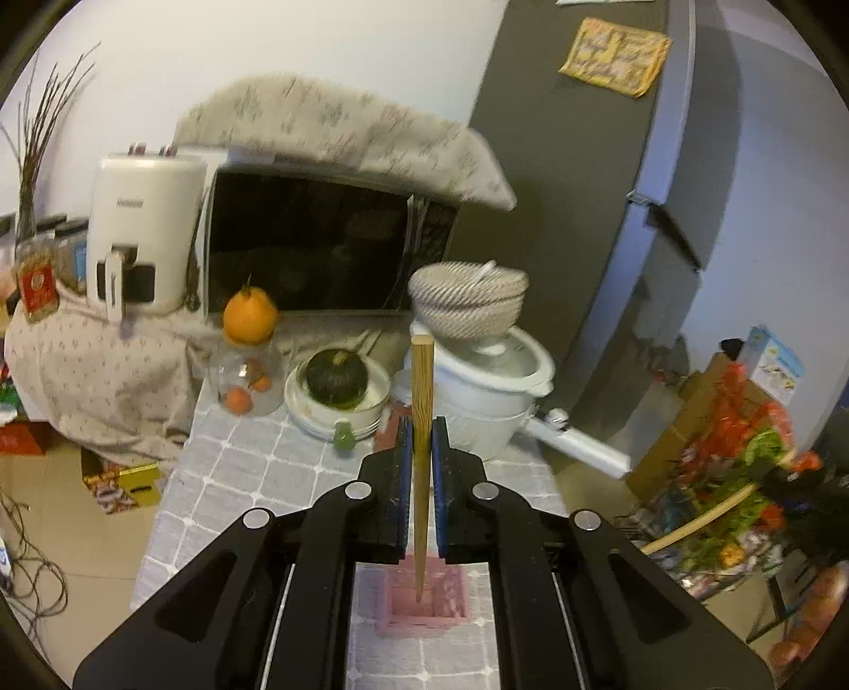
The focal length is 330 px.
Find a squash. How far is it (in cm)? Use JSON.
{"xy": [334, 374], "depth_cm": 47.6}
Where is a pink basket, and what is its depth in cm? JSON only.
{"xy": [443, 607], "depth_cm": 23.5}
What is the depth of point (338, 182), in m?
0.460
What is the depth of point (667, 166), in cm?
39.7
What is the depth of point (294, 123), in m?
0.355
